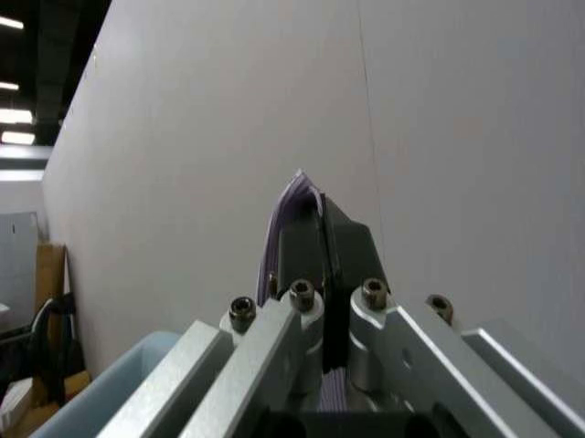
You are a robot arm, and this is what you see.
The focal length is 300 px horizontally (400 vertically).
Q: Distance from pixel (x=188, y=106) to pixel (x=360, y=210) (mm)?
A: 717
Q: From pixel (x=135, y=246), how far is pixel (x=456, y=218) (mm)?
A: 1443
Q: quick q: pixel (x=456, y=218) under 200 mm from the cam?
A: no
Q: What is the distance between the camera and pixel (x=360, y=210) (mm)?
A: 586
Q: In three-dimensional space, how far apart are pixel (x=351, y=31) and pixel (x=522, y=145) (mm)?
A: 333
Q: What depth would a depth sensor at the camera report for pixel (x=114, y=178) (mm)?
A: 1630
